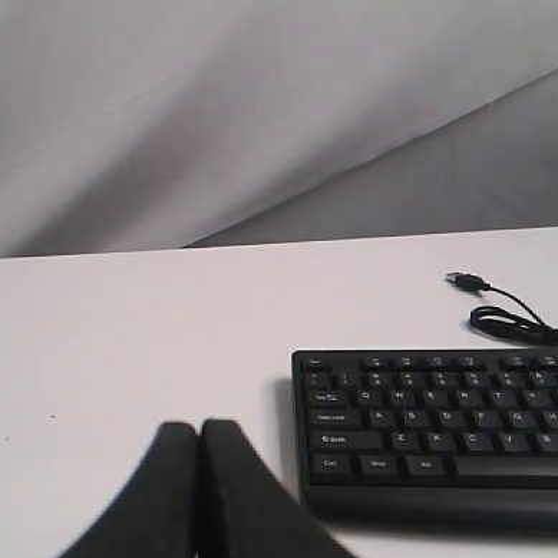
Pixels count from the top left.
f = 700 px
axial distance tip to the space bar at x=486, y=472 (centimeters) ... 20.3
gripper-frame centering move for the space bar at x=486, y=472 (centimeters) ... 14.5 to the right, 12.7 down
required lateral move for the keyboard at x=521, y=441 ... right
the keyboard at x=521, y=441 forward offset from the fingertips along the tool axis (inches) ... 8.7
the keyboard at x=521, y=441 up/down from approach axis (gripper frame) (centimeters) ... 12.0 down
